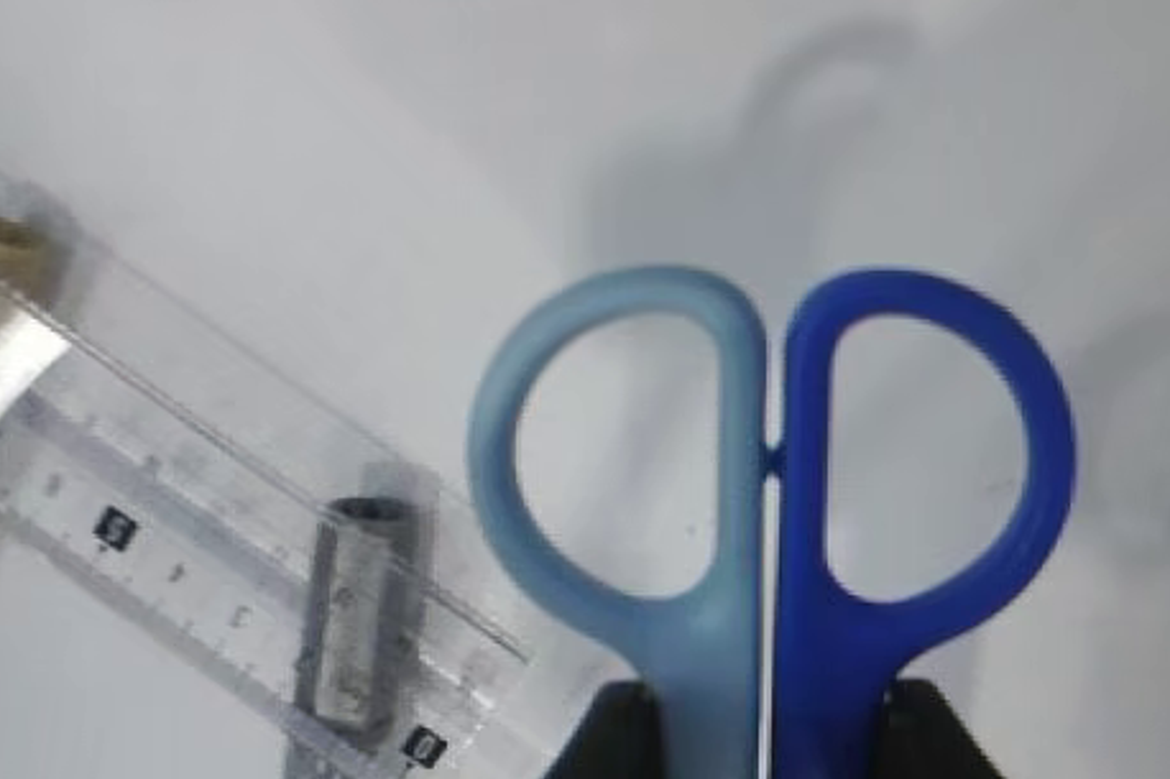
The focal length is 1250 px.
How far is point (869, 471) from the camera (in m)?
0.167
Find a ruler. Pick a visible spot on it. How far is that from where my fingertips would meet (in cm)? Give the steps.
Where the fingertips would meet: pixel (759, 717), depth ≈ 12.1 cm
Ruler: pixel (129, 440), depth ≈ 17.7 cm
Forward = object depth − fingertip depth = 17.7 − 12.1 = 5.6 cm
Right of the fingertips ≈ -8.9 cm
Down from the fingertips ≈ -2.7 cm
Distance = √(forward² + right² + down²) = √(5.6² + (-8.9)² + (-2.7)²) = 10.9 cm
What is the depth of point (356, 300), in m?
0.171
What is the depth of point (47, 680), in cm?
19.1
